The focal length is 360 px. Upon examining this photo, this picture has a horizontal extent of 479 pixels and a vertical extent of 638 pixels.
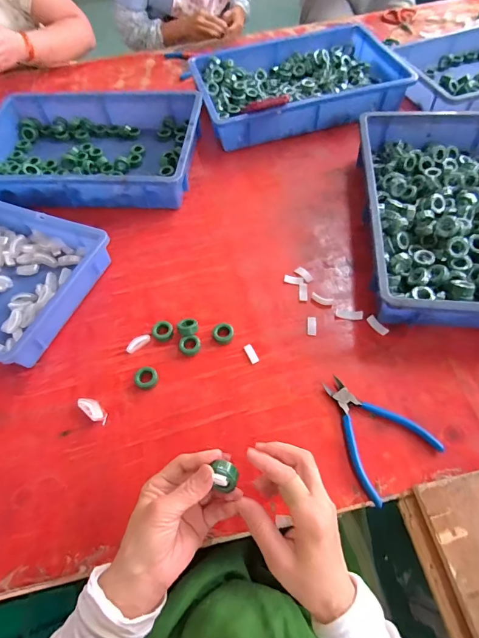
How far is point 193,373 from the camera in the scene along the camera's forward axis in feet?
1.65

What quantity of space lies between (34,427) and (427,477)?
497 millimetres

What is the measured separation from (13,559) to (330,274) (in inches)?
22.09

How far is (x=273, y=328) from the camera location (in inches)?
21.16

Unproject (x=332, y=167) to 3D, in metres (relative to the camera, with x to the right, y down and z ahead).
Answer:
(0.183, -0.297, 0.704)

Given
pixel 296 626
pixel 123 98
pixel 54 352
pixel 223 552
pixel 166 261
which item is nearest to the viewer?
pixel 296 626

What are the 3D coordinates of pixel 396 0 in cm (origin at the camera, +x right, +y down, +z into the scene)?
(53.1, -108.3, 122.0)

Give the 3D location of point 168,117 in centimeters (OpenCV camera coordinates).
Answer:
(-15.7, -44.6, 79.5)

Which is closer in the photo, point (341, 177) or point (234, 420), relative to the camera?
point (234, 420)

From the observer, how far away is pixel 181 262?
604 millimetres

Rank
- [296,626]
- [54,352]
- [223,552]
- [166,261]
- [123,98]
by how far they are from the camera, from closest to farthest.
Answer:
[296,626]
[223,552]
[54,352]
[166,261]
[123,98]

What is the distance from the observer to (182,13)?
113.5 centimetres

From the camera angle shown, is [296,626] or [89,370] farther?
[89,370]

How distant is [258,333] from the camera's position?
1.750 feet

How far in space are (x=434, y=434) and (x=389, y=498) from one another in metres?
0.10

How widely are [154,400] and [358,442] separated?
269mm

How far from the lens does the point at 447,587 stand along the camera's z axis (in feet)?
1.22

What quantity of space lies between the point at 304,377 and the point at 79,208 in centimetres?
51.9

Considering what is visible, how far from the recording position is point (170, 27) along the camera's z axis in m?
1.13

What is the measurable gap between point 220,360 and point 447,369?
30.9cm

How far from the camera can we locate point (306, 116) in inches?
29.37

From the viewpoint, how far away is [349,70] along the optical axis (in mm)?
840

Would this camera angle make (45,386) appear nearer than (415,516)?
No
